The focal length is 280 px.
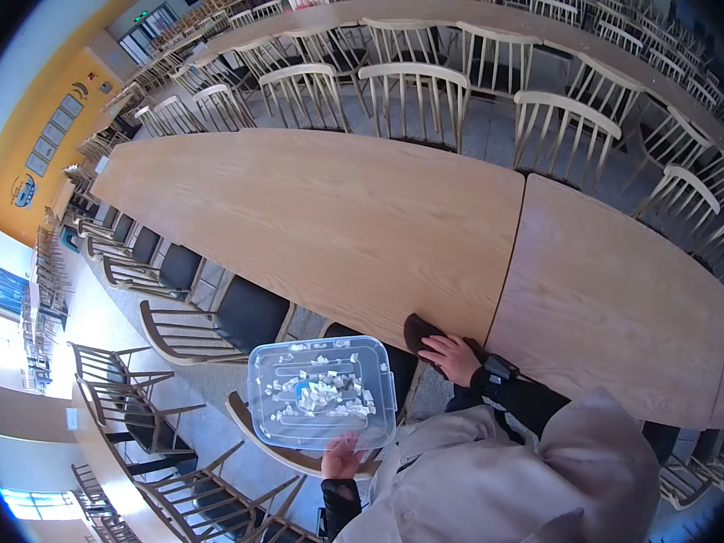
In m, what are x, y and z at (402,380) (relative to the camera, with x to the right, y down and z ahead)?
(0.141, 0.378, 0.911)

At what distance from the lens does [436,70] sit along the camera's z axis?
32.74 inches

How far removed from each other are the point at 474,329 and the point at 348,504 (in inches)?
19.46

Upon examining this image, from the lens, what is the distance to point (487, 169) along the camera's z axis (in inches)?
30.58

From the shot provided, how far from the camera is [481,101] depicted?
178.5 centimetres

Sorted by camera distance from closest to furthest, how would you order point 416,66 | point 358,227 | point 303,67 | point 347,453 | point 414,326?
point 347,453
point 414,326
point 358,227
point 416,66
point 303,67

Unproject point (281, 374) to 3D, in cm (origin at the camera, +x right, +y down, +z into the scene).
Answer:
(-19.3, 24.5, 61.5)

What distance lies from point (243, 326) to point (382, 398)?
0.841 metres

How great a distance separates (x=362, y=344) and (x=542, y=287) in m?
0.486

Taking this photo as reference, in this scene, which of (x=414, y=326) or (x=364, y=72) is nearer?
(x=414, y=326)

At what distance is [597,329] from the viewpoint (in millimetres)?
550

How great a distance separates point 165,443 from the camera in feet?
4.522

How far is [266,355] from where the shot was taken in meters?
0.642

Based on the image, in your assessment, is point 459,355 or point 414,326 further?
point 414,326

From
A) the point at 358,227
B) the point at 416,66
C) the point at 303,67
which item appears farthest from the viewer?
the point at 303,67

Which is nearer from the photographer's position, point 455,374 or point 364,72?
point 455,374

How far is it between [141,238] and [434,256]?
2.079 metres

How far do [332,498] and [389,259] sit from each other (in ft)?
1.944

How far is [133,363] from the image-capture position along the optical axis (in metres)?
2.008

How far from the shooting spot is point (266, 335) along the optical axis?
110.5cm

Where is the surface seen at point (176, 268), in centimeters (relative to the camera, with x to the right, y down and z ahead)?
(-116.7, -2.1, 146.9)

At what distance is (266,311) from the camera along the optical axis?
1.123m

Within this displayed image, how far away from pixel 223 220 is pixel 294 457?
855 millimetres
